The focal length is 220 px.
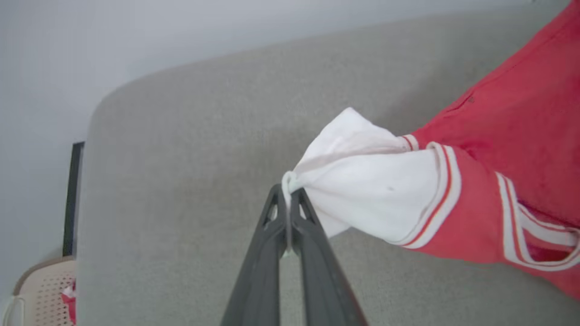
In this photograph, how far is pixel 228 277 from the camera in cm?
24.6

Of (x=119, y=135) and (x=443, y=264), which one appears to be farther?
(x=119, y=135)

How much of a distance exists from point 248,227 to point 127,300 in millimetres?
162

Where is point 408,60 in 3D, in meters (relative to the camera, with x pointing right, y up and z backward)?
(0.187, 0.149, -0.339)

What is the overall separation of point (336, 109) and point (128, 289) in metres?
0.344

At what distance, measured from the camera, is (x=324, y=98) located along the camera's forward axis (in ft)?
1.072

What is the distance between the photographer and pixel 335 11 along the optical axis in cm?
42.0

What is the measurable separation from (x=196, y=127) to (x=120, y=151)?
0.381 feet

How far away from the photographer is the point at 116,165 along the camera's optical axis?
0.311 metres

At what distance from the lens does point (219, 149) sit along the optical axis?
0.305 meters

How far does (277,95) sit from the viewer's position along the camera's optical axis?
335 mm

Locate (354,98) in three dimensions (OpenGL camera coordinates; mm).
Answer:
(96, 84, -322)

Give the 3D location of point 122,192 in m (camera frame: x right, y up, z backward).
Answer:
(-0.223, -0.048, -0.295)

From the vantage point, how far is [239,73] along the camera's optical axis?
361 mm

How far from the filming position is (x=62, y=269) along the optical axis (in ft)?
1.277

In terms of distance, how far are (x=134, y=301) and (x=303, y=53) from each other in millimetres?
408

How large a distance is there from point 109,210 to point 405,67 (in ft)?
1.537

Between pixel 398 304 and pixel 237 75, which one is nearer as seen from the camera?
pixel 398 304

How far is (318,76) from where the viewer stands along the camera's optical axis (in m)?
0.344

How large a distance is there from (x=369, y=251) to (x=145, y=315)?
0.856 ft

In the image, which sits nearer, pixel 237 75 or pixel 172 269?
pixel 172 269
